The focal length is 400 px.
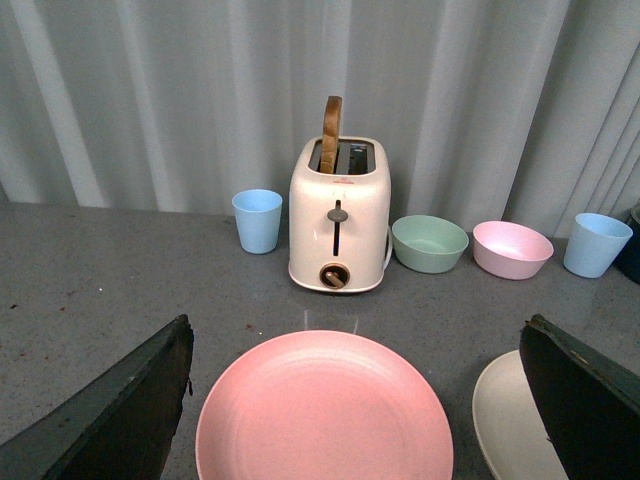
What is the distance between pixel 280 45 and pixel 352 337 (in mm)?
451

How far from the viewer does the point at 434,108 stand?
2.005 feet

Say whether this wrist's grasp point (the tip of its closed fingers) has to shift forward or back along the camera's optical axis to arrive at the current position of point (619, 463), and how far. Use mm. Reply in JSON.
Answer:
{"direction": "back", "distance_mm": 31}

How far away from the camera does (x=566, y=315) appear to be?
0.54 m

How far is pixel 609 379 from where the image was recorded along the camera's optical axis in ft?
0.24

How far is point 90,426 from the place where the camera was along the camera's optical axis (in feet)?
0.21

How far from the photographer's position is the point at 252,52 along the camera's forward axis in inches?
23.32

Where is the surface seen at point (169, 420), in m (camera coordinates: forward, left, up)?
(0.087, 0.033, -0.038)

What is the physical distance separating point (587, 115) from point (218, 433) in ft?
2.12

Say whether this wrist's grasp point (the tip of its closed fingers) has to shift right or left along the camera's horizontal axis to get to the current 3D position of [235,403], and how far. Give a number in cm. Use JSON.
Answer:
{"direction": "left", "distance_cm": 9.3}

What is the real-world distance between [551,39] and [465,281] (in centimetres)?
35.2

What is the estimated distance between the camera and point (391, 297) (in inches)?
22.00

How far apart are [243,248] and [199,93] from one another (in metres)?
0.27

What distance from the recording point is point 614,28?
1.698 feet

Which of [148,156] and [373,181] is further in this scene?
[148,156]

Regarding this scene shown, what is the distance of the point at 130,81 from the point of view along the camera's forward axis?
0.64m

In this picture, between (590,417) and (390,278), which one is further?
(390,278)

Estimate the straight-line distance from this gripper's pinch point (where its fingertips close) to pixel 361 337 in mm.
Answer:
362

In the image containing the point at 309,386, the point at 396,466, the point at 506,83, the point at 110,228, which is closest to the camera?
the point at 396,466

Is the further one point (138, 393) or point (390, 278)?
point (390, 278)

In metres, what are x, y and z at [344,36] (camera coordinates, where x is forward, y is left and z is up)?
(0.575, -0.036, 0.304)

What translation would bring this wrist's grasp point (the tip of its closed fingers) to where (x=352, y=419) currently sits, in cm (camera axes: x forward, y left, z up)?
(29.1, -2.4, -15.0)

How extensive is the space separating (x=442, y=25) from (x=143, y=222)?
0.59 m

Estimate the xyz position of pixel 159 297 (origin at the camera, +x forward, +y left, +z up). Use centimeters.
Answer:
(54.4, 21.9, -7.0)

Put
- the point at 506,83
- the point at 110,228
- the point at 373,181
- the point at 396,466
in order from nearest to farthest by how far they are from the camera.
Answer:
the point at 396,466 < the point at 373,181 < the point at 506,83 < the point at 110,228

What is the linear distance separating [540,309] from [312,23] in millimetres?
520

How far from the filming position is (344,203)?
0.47 metres
